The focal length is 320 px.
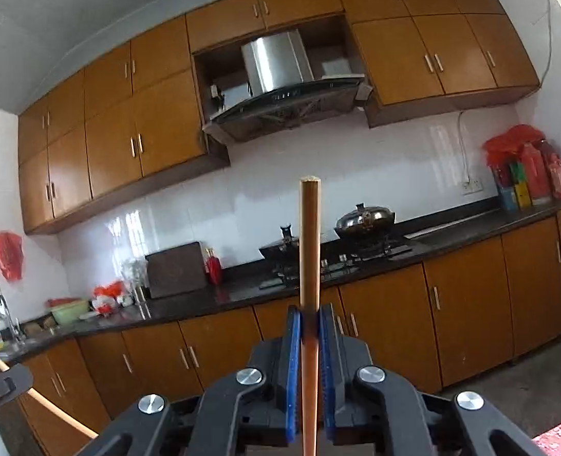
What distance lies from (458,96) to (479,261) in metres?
0.937

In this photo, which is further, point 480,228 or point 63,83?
point 63,83

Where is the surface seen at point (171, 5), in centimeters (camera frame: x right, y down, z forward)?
(-78.1, -151.0, 169.3)

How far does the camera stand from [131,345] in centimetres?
147.9

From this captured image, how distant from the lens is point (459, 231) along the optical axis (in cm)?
146.1

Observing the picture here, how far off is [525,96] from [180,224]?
2503mm

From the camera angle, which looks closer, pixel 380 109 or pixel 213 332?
pixel 213 332

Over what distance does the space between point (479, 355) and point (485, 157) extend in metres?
1.280

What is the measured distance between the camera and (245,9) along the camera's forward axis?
5.171 feet

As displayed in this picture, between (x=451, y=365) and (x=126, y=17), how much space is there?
2.984 m

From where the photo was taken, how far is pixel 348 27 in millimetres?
1540

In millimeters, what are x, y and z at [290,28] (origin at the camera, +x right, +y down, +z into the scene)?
(30, -1161, 1591)

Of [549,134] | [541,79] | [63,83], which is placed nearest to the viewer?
[541,79]

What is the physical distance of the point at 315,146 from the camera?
6.292 feet

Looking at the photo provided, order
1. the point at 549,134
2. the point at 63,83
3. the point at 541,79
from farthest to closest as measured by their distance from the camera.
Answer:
the point at 63,83 > the point at 549,134 > the point at 541,79

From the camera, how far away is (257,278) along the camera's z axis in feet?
5.684

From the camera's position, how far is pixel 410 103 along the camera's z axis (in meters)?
1.491

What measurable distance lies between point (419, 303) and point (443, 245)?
0.275 meters

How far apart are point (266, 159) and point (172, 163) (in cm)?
59.7

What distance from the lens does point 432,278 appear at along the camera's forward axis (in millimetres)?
1270

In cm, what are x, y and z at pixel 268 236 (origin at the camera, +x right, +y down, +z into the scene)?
(-7.1, 5.0, 196.1)

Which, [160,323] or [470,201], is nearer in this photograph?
[160,323]

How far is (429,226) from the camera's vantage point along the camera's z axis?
1.801 meters
